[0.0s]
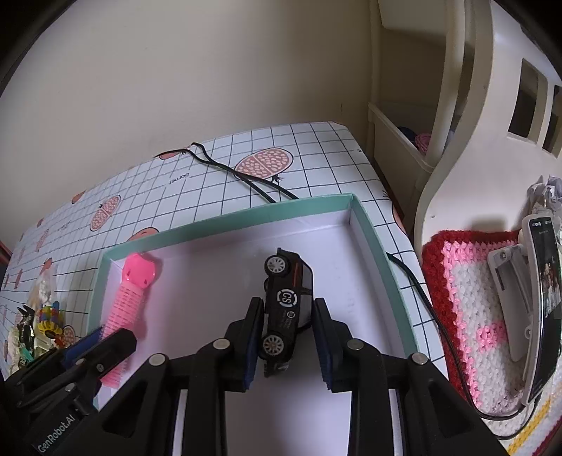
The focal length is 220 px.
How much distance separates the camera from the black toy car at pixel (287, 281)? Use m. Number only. 0.108
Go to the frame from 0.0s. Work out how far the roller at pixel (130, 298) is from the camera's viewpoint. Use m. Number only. 0.130
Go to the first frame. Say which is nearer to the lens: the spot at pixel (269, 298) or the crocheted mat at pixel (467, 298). spot at pixel (269, 298)
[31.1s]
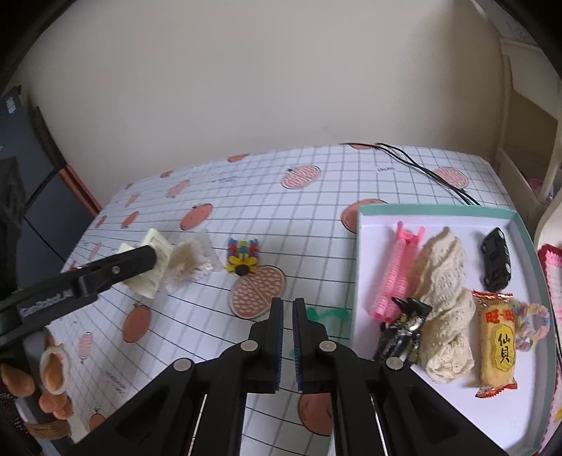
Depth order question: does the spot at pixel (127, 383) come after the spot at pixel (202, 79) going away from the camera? no
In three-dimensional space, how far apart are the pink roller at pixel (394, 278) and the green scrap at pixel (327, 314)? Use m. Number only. 0.072
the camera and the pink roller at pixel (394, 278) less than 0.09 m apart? no
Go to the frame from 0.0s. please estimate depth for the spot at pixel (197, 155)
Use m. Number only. 0.276
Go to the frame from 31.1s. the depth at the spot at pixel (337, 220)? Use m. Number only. 0.271
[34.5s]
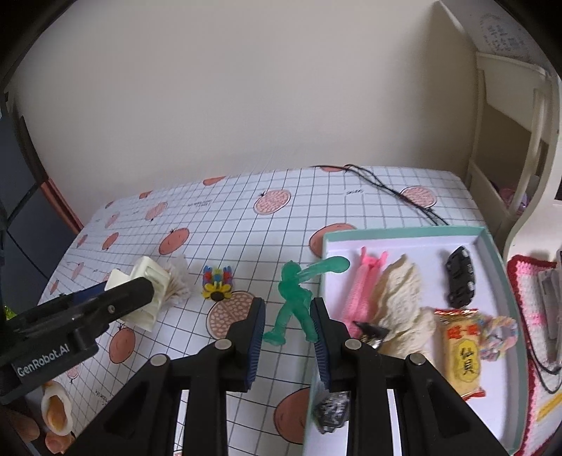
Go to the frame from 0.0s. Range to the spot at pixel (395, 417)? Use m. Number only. 0.088
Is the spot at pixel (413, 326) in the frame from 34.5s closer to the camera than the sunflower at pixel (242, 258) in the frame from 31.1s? yes
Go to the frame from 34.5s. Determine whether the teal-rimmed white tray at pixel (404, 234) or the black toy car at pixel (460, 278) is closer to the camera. black toy car
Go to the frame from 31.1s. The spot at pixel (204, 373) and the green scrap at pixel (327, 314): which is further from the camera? green scrap at pixel (327, 314)
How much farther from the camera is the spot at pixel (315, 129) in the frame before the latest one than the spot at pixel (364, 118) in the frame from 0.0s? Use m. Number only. 0.108
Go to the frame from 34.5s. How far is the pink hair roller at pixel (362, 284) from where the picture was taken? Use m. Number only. 0.208
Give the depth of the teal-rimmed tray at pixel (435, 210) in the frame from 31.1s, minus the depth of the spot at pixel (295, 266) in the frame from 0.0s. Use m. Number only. 0.091
